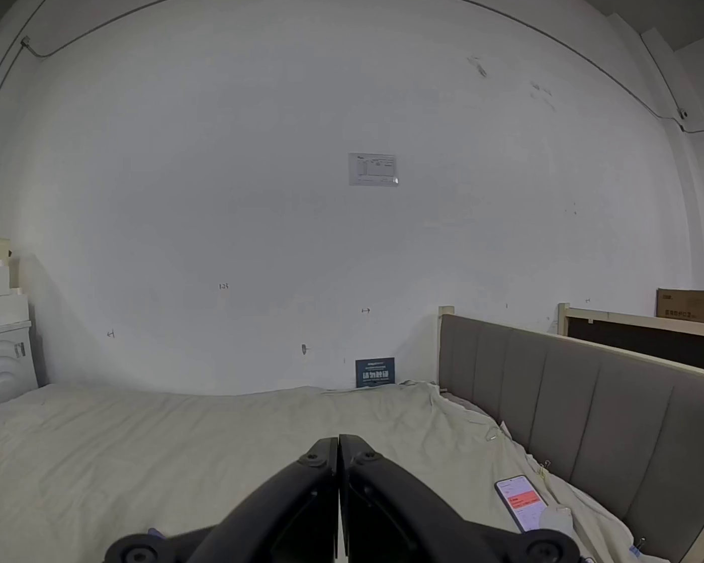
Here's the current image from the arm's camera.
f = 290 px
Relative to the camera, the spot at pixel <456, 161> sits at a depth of 131 cm.
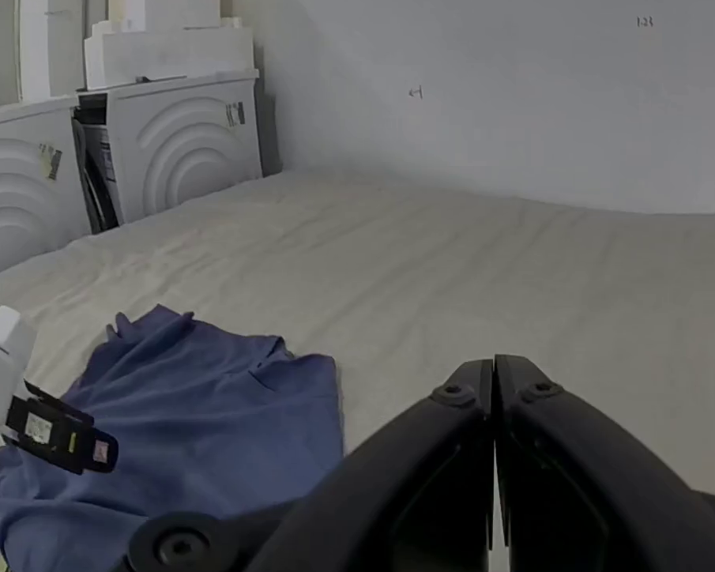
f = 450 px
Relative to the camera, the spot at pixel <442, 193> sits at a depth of 115 cm.
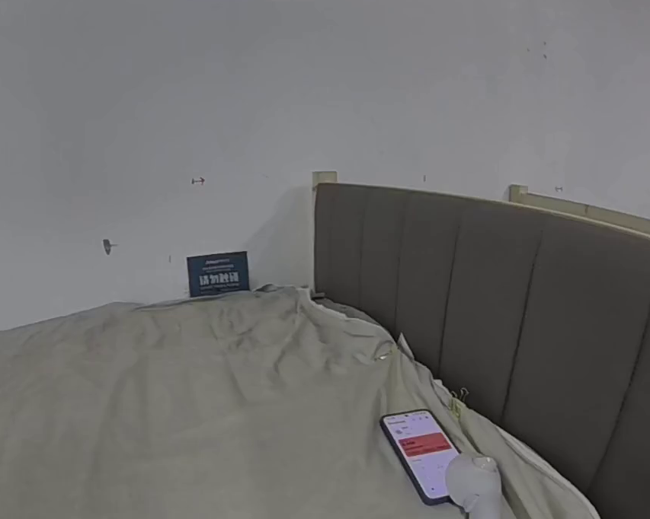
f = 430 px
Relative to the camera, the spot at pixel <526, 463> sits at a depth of 44 cm.
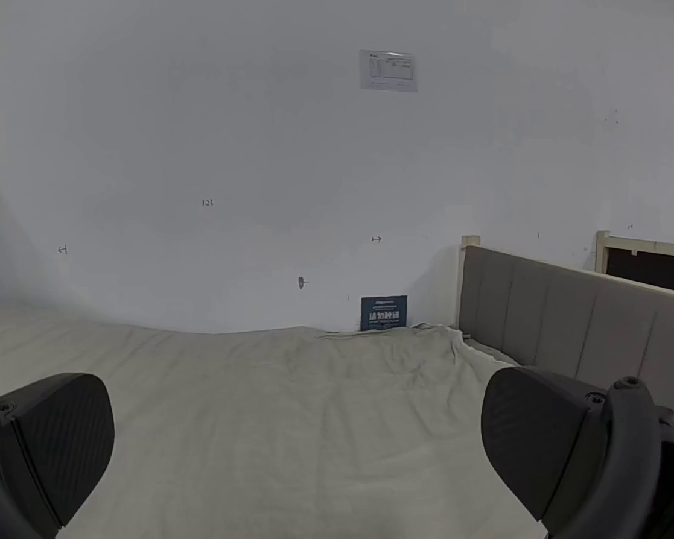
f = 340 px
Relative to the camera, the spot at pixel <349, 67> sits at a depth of 111 cm.
